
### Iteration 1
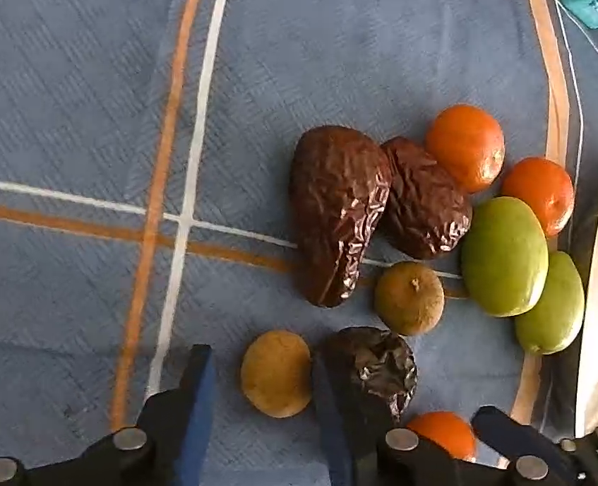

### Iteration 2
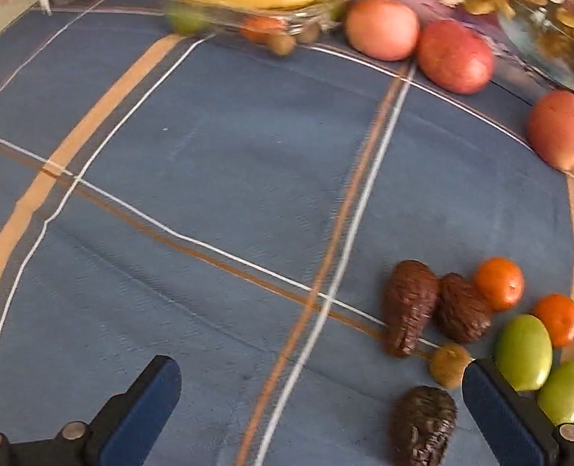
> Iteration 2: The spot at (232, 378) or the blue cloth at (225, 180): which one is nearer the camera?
the spot at (232, 378)
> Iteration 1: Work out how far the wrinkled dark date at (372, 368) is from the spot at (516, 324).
0.110 m
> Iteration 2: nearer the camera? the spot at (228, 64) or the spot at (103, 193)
the spot at (103, 193)
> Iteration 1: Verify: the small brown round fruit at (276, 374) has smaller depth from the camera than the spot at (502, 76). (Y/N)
Y
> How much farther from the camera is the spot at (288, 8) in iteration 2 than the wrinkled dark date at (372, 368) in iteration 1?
0.112 m
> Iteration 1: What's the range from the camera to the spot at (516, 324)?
0.198 m
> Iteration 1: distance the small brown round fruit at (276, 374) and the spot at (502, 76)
0.186 m
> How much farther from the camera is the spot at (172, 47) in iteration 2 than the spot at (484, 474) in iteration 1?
0.212 m
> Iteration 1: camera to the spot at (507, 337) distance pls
0.202 m
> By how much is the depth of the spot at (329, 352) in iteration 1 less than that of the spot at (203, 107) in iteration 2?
0.130 m
